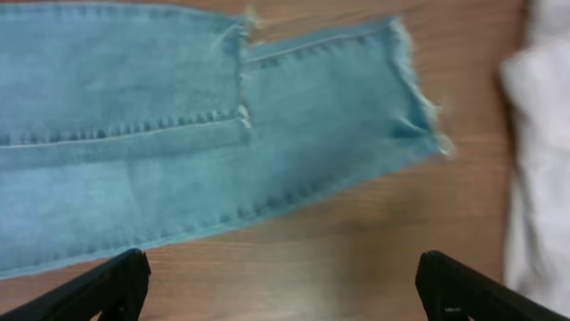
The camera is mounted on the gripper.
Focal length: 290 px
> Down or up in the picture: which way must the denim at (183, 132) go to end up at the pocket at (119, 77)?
up
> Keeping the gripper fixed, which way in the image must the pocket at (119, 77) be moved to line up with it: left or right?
right
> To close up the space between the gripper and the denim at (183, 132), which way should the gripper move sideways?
left
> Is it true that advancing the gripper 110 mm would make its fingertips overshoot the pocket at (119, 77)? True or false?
False.
